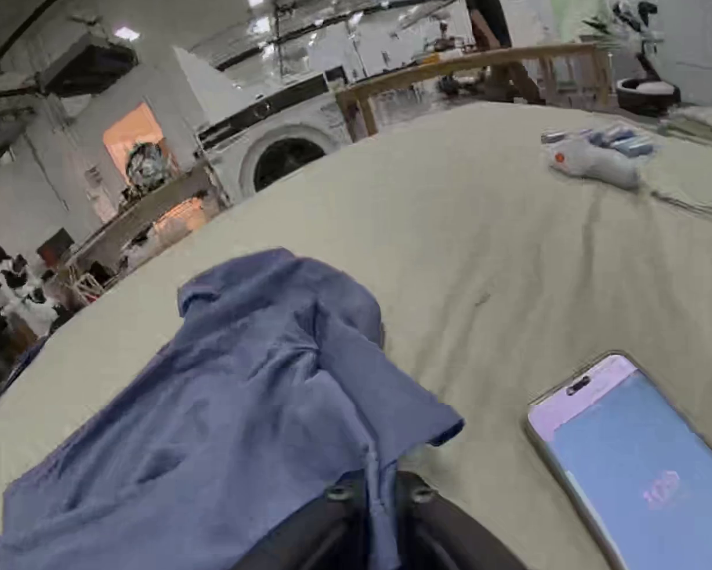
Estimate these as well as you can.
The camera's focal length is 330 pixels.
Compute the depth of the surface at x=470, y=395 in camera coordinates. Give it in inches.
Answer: about 7 in
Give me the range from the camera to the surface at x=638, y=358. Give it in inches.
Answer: about 5 in
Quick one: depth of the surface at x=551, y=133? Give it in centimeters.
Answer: about 47 cm
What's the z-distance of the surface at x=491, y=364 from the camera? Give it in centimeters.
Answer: about 19 cm
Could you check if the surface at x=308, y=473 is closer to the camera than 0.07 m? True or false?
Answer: false
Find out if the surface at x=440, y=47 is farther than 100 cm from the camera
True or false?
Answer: true
